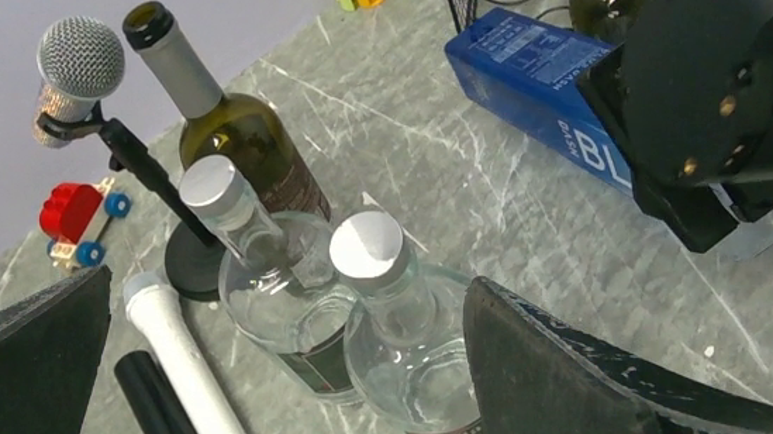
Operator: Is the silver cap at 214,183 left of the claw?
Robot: yes
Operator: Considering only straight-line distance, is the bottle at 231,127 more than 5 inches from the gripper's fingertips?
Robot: yes
